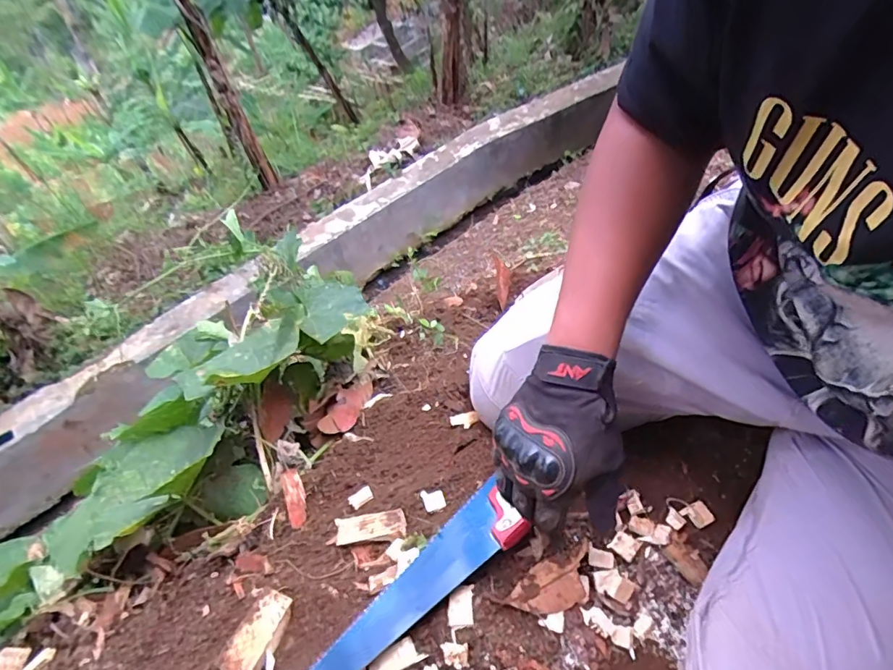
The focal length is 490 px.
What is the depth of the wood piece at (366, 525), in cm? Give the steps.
Edges: (336, 534), (406, 523)
Actual size ≈ 9.2 cm
Size in pixels = √((406 − 336)² + (534 − 523)²) = 71 px
Depth = focal length × actual size ÷ size in pixels = 490 × 9.2 ÷ 71 = 63.5 cm
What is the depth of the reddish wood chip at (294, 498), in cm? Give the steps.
Edges: (287, 468), (301, 528)
Actual size ≈ 8.6 cm
Size in pixels = √((301 − 287)² + (528 − 468)²) = 62 px
Depth = focal length × actual size ÷ size in pixels = 490 × 8.6 ÷ 62 = 68.0 cm
